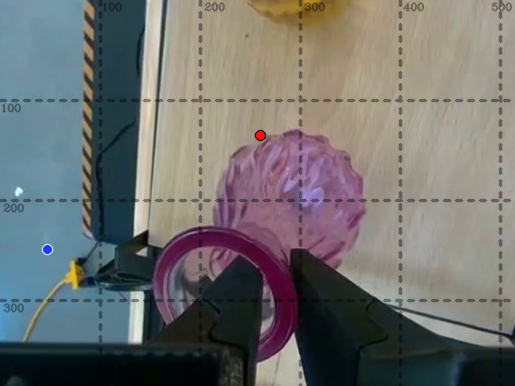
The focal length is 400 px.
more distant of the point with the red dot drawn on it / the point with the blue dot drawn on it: the point with the blue dot drawn on it
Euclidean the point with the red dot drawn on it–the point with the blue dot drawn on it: 1.56 meters
